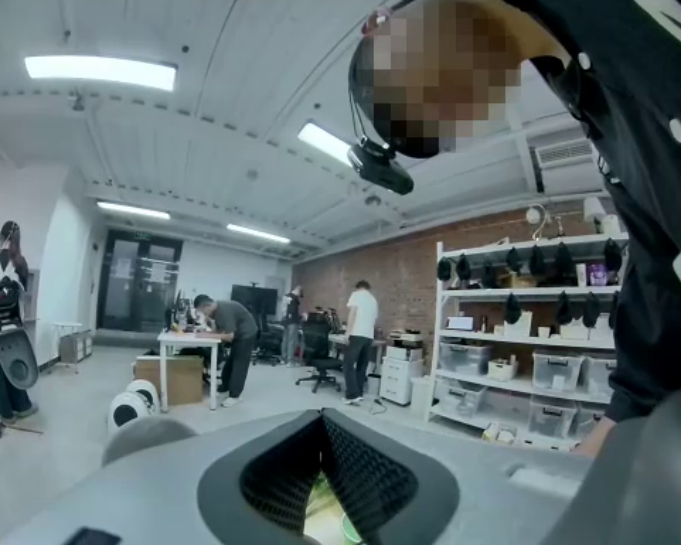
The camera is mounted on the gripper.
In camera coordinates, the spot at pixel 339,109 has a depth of 1.8 m.
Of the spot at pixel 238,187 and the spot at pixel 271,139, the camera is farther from the spot at pixel 238,187.
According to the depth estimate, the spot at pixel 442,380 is 2.1 m from the camera.
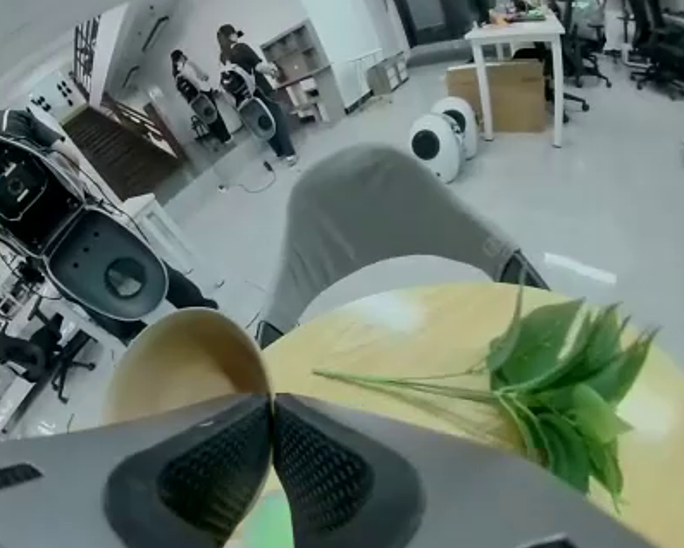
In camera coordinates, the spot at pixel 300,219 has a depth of 0.5 m.
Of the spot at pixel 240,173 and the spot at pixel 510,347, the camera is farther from the spot at pixel 240,173.
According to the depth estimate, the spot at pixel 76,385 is 1.3 m from the camera.
